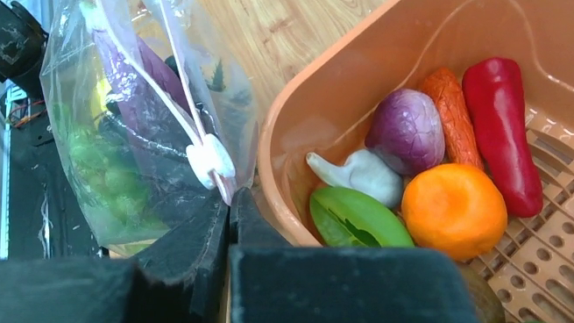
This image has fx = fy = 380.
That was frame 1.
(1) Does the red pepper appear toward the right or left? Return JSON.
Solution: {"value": "right"}
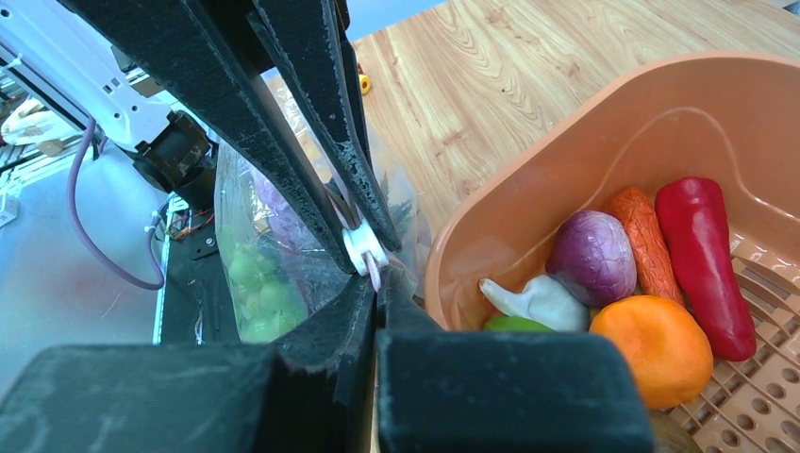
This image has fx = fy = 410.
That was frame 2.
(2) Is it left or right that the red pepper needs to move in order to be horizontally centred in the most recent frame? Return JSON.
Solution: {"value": "left"}
